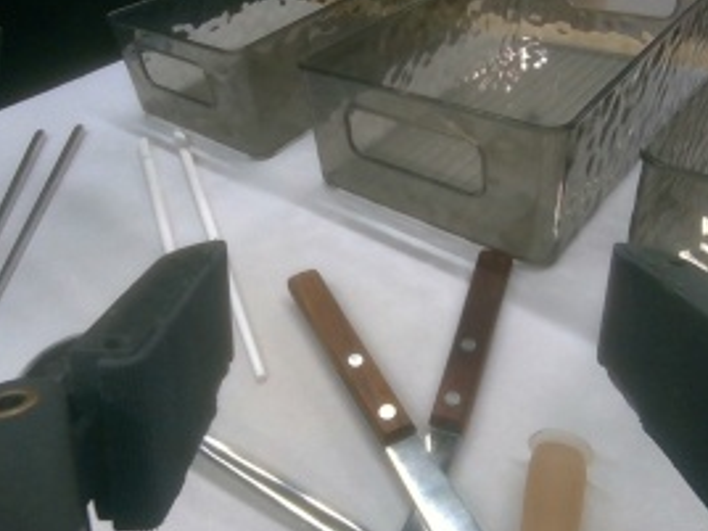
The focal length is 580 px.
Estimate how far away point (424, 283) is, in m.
0.277
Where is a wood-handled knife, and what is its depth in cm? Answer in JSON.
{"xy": [447, 519], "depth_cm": 18.3}
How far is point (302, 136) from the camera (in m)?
0.402
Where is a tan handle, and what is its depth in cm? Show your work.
Location: (561, 455)
Edges: (527, 492), (582, 499)
Apparent size = sqrt((582 - 527)**2 + (499 - 492)**2) = 55 px
Real size ~ 1.6 cm
Distance = focal length * real size / apparent size = 580 * 1.6 / 55 = 16.9 cm
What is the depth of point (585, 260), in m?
0.275
